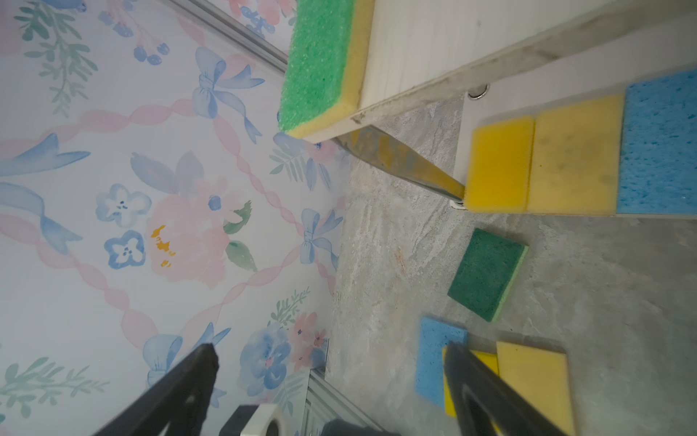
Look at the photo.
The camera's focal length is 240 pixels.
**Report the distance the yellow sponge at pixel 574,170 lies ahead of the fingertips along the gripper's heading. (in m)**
0.191 m along the approach axis.

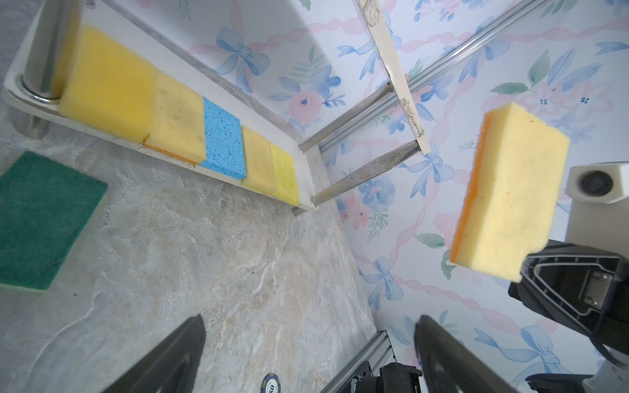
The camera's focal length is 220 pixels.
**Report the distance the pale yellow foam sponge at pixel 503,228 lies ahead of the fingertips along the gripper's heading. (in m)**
0.075 m along the approach axis.

